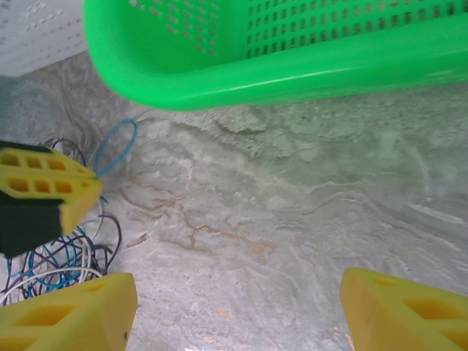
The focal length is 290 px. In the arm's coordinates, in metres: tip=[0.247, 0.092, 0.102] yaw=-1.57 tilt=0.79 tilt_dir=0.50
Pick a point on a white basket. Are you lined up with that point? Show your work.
White basket: pixel (41, 32)
Going straight down, the gripper lands at: (302, 263)
Gap right in the image ≈ -0.191 m
Gap up in the image ≈ 0.188 m
Image right, in the arm's axes = (cos(yaw), sin(yaw)) = (cos(-1.57), sin(-1.57)) = (0.001, -1.000)
Image up, in the arm's axes = (-sin(yaw), cos(yaw)) = (1.000, 0.001)
Move = gap right × image right + gap up × image up = -0.191 × (0.001, -1.000) + 0.188 × (1.000, 0.001) = (0.188, 0.191) m
New position = tip + move = (0.247, 0.092) + (0.188, 0.191) = (0.435, 0.283) m
Length of the move = √(0.188² + 0.191²) = 0.268 m
Lined up (within 0.02 m)? 0.268 ≥ 0.02, so no
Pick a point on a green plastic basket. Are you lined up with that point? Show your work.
Green plastic basket: pixel (168, 54)
Going straight down, the gripper lands at: (302, 263)
Gap right in the image ≈ -0.051 m
Gap up in the image ≈ 0.117 m
Image right, in the arm's axes = (cos(yaw), sin(yaw)) = (cos(-1.57), sin(-1.57)) = (0.001, -1.000)
Image up, in the arm's axes = (-sin(yaw), cos(yaw)) = (1.000, 0.001)
Move = gap right × image right + gap up × image up = -0.051 × (0.001, -1.000) + 0.117 × (1.000, 0.001) = (0.117, 0.051) m
New position = tip + move = (0.247, 0.092) + (0.117, 0.051) = (0.364, 0.143) m
Length of the move = √(0.117² + 0.051²) = 0.128 m
Lined up (within 0.02 m)? 0.128 ≥ 0.02, so no
